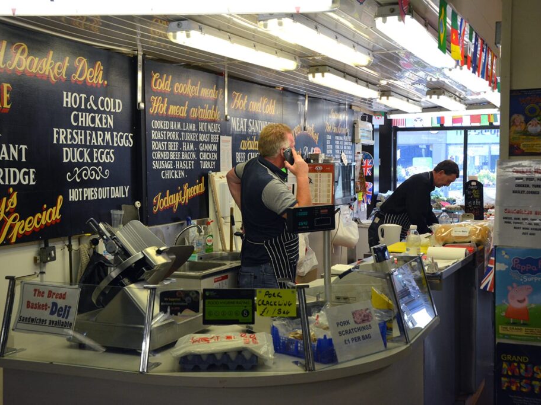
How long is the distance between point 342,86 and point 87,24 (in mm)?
3751

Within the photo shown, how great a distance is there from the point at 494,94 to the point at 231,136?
3971mm

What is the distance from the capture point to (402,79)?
26.2ft

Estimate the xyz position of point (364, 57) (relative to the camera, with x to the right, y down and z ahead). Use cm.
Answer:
(85, -131, 553)

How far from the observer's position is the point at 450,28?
206 inches

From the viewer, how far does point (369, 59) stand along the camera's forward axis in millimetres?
5598

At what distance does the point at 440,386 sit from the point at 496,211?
131 cm

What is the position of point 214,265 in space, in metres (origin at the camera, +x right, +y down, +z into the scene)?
(-0.50, 0.57, 5.47)

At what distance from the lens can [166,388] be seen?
2451mm

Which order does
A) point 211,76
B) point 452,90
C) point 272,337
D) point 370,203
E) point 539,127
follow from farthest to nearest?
1. point 370,203
2. point 452,90
3. point 211,76
4. point 539,127
5. point 272,337

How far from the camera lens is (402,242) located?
4893 millimetres

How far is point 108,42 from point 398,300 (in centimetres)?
346

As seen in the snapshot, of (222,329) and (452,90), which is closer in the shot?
(222,329)

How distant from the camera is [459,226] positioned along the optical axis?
17.8 feet

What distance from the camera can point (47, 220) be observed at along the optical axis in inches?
181

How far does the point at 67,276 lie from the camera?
488 cm

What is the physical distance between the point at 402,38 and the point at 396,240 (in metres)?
1.67

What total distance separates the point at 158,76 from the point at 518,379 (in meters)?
4.01

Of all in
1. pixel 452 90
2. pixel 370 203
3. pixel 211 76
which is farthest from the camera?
pixel 370 203

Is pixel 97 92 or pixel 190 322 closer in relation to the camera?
pixel 190 322

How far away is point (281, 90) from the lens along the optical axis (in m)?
8.17

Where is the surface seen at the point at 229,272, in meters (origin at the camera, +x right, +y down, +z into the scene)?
(-0.36, 0.61, 5.35)

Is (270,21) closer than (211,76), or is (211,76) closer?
(270,21)
